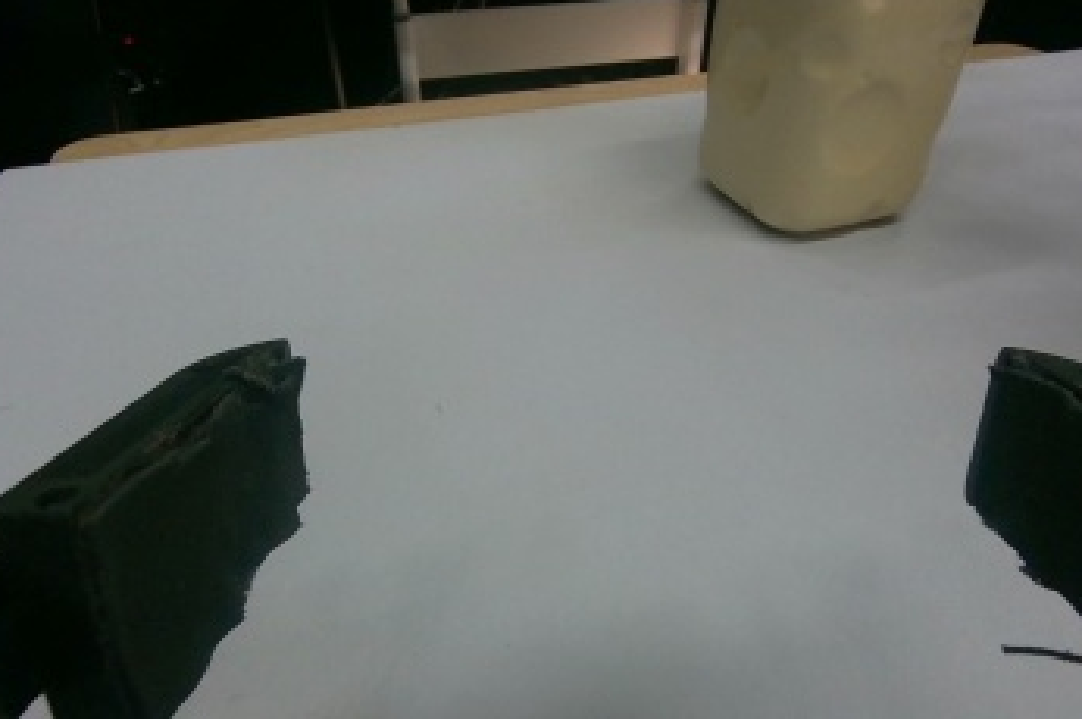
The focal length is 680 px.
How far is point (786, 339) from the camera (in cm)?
24.3
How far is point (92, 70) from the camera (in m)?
1.11
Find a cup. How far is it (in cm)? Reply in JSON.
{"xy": [833, 95], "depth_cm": 25.5}
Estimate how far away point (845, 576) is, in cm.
16.7
